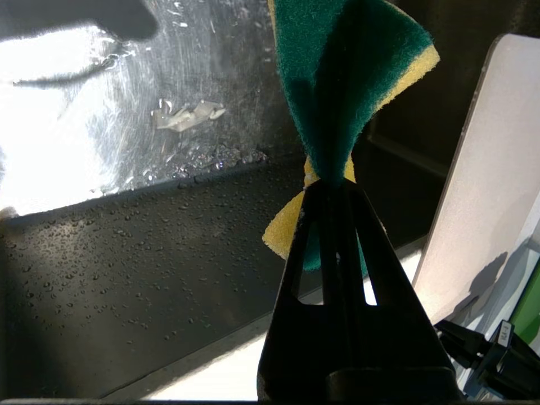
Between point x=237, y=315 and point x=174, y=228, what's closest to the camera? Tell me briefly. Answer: Going with point x=237, y=315.
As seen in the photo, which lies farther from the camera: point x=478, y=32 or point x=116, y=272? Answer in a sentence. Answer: Point x=478, y=32 is more distant.
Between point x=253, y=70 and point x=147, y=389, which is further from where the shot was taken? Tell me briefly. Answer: Point x=253, y=70, by depth.
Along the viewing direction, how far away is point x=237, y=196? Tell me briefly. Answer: Looks like 394 mm.
